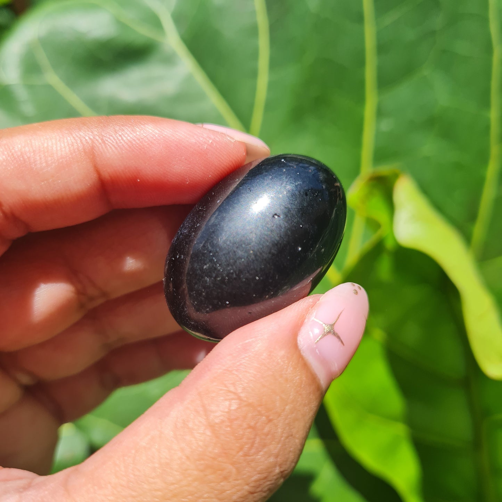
How wide does the hand have to open to take the black obsidian stone seen at 254,245, in cm? Tell me briefly. Answer: Best guess: 2.4 centimetres.
From the camera, how far is the black obsidian stone seen at 254,245, in cm? Tell me briefly. Answer: 10.1 centimetres from the camera.
